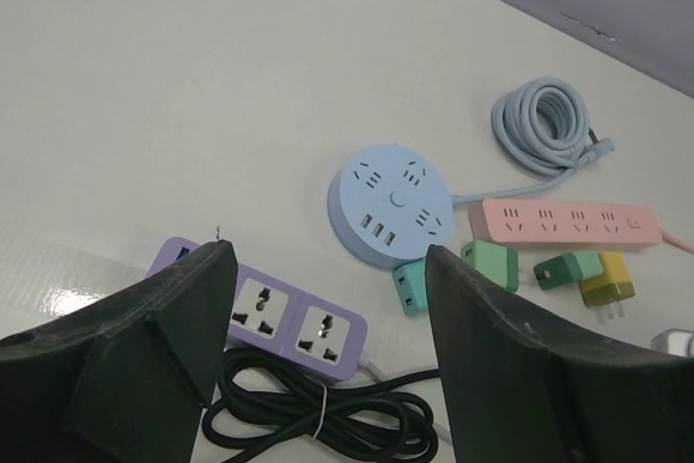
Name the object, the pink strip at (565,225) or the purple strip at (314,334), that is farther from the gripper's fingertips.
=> The pink strip
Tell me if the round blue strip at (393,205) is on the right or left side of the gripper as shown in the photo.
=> Right
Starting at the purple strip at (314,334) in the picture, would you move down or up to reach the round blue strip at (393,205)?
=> Up
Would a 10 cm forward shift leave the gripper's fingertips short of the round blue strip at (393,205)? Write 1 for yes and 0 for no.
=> 1
